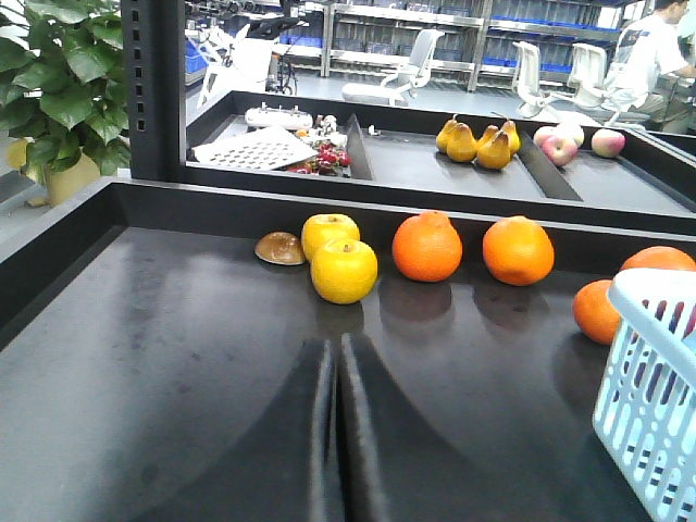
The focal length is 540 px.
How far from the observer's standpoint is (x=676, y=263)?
67.8cm

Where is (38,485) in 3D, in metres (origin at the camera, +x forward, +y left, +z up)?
(0.383, 0.214, -0.177)

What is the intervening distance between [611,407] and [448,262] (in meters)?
0.289

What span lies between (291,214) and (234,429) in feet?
1.298

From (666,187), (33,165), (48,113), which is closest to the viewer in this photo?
(666,187)

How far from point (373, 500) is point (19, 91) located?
2350mm

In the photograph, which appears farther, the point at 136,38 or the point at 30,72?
the point at 30,72

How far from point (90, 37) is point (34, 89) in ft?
0.944

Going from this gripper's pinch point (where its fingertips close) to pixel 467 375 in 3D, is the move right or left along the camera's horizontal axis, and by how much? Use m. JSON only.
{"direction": "right", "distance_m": 0.134}

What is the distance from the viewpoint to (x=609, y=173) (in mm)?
1360

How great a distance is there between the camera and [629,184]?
4.208 feet

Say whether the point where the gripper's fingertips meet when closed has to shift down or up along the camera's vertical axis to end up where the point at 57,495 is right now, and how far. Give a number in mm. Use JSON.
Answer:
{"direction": "down", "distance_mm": 151}

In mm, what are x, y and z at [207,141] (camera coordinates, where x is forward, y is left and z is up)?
(1255, 306, 224)

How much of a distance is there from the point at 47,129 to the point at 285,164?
1501 mm

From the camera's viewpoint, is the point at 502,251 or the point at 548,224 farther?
the point at 548,224

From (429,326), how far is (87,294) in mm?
399

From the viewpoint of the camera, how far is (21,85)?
1.941 meters

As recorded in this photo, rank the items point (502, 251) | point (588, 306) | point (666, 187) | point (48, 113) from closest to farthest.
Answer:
point (588, 306) < point (502, 251) < point (666, 187) < point (48, 113)

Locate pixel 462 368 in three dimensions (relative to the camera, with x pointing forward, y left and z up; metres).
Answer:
(0.571, -0.133, -0.139)

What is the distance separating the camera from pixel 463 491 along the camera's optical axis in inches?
2.49

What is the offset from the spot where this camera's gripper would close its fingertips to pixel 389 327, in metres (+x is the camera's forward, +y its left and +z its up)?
(0.507, -0.061, -0.076)

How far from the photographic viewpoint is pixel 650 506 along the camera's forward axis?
0.407 meters

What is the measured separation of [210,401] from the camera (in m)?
0.482

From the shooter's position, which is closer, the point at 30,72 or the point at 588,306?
the point at 588,306

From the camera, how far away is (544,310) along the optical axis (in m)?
0.702

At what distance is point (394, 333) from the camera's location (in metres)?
0.619

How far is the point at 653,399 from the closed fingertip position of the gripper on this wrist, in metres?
0.383
